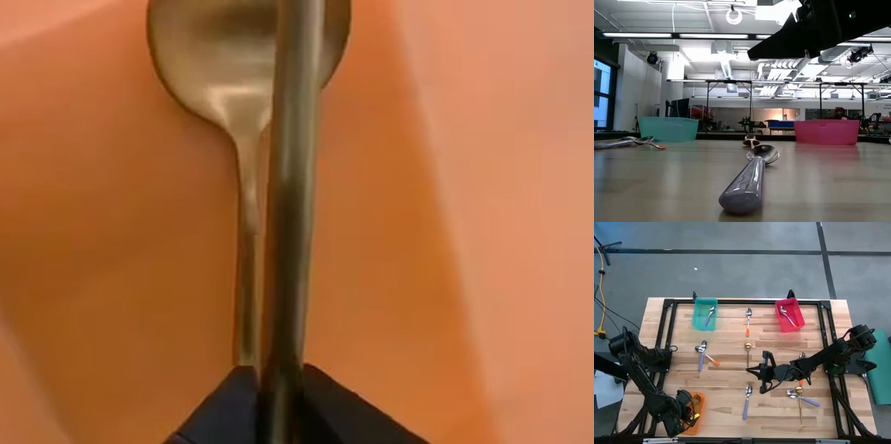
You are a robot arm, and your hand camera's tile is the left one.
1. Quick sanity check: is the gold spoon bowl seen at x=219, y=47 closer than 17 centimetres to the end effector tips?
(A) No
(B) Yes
(B) Yes
